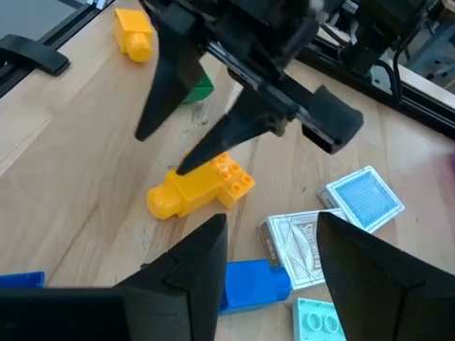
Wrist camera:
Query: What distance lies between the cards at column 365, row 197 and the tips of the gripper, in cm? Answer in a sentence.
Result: The distance separating the cards at column 365, row 197 from the fingertips is 25.9 centimeters.
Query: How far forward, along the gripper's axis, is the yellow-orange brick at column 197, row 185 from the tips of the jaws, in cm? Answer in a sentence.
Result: The gripper's remaining advance to be level with the yellow-orange brick at column 197, row 185 is 13.4 centimeters.
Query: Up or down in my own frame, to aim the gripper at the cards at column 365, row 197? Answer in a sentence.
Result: In the gripper's own frame, pointing straight at the cards at column 365, row 197 requires the gripper to move down.
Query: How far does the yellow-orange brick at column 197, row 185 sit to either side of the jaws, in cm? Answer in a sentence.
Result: The lateral move that lines the hand up with the yellow-orange brick at column 197, row 185 is 4.7 centimeters left.
